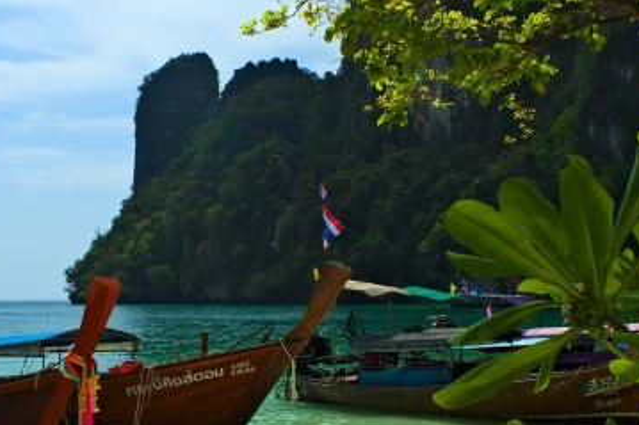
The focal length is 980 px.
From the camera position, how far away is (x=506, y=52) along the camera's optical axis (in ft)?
21.1

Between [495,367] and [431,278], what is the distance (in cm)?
6880

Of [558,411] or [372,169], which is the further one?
[372,169]

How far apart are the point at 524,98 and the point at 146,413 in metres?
55.4

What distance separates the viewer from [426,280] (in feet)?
229

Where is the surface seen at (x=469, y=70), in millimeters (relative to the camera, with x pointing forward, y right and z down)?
(6131, 894, -854)

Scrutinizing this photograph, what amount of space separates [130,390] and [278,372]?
1.74 meters

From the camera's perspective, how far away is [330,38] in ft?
20.0

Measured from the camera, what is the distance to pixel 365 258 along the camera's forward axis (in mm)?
68751

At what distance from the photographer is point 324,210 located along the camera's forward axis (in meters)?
17.7

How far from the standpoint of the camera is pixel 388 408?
637 inches

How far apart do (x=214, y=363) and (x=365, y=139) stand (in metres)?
68.6

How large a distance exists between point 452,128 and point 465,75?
71.6m

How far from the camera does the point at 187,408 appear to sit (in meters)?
11.3

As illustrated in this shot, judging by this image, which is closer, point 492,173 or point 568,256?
point 568,256

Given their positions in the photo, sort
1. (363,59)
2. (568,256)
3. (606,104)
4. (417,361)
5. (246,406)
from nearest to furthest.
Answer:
(568,256)
(363,59)
(246,406)
(417,361)
(606,104)

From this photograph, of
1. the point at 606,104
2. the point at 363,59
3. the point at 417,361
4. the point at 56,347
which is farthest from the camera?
the point at 606,104

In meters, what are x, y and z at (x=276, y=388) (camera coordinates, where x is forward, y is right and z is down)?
(20.39, -0.90, 3.72)

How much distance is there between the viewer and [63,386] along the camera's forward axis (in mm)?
9327

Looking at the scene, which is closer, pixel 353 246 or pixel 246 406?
pixel 246 406

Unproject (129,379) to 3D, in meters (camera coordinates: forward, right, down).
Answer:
(11.16, -2.23, 1.96)

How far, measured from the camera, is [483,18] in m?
7.34

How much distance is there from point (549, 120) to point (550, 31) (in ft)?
200
